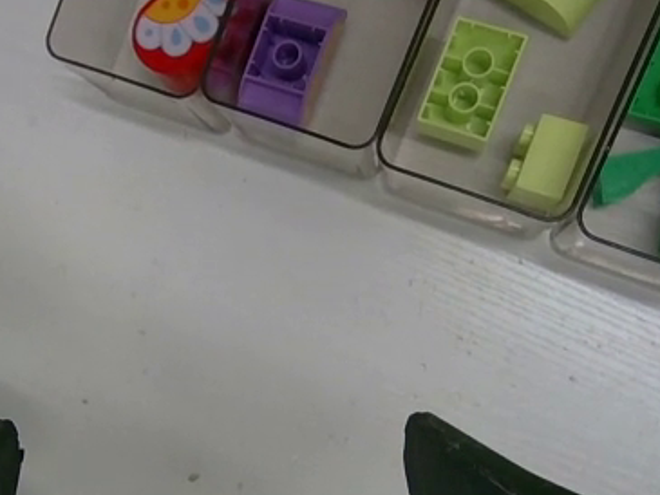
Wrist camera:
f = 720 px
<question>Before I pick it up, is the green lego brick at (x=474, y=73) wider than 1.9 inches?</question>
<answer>no</answer>
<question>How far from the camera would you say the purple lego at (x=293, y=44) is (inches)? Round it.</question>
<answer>13 inches</answer>
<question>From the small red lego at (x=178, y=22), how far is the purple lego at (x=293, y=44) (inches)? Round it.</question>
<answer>2 inches</answer>
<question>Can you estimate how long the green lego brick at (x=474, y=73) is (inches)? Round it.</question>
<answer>2 inches</answer>
